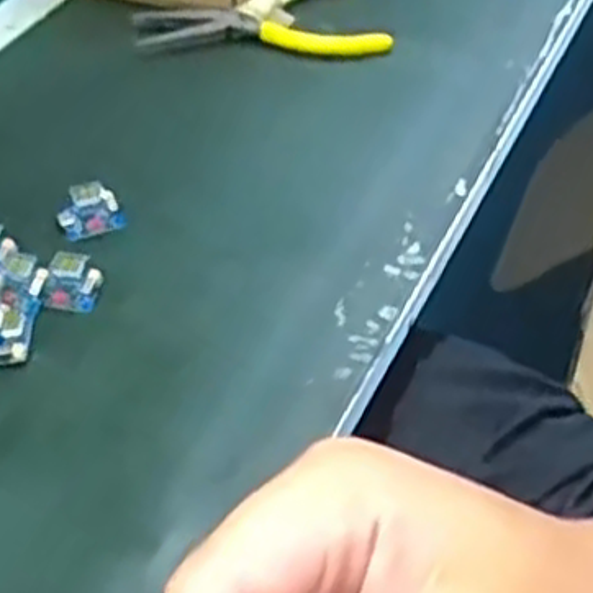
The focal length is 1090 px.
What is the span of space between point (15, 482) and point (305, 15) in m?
0.396

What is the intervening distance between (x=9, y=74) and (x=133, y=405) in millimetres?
295

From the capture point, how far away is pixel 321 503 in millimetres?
235

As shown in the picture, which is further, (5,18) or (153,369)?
(5,18)

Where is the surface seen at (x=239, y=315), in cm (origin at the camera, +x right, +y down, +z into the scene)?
(-2.6, 0.9, 49.4)

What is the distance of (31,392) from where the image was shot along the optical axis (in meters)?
0.460

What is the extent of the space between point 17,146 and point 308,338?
21.7 centimetres

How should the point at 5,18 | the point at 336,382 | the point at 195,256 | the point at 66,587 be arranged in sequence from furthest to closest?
the point at 5,18 > the point at 195,256 > the point at 336,382 > the point at 66,587

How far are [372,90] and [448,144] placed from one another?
0.066 meters

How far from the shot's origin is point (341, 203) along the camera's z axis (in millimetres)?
556

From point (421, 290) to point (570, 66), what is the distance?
4.321ft

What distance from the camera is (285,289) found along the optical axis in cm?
51.1

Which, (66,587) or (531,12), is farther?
(531,12)

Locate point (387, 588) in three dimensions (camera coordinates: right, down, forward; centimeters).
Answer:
(1.9, 6.2, 23.1)

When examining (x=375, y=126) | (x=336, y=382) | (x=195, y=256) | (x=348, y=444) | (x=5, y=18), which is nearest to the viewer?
(x=348, y=444)

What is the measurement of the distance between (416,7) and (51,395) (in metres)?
0.382

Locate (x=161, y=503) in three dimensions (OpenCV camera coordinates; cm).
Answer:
(-5.1, 7.8, 40.6)

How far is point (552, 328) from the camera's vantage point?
1.211 m

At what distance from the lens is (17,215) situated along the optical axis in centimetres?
55.2

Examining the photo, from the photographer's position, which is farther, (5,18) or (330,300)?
(5,18)

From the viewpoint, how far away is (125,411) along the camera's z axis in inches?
17.45

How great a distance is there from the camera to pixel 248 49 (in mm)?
670

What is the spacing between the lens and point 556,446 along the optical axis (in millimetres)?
508
